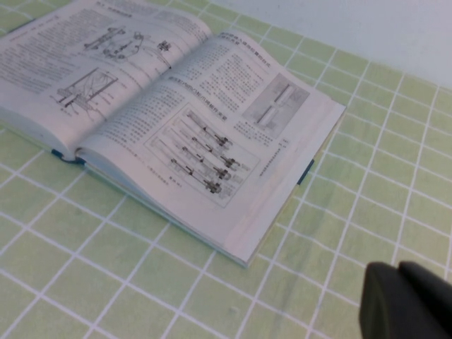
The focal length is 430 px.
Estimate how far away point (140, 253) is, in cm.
35.8
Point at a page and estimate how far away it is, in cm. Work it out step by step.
Position in the image: (220, 132)
Edges: (151, 88), (295, 183)
Size in pixels = √((295 - 151)² + (183 - 88)²) = 173 px
True size ≈ 17.7 cm
Distance = focal length · true size / size in pixels = 430 · 17.7 / 173 = 44.0 cm
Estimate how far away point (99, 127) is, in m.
0.412
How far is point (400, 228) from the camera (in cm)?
41.9
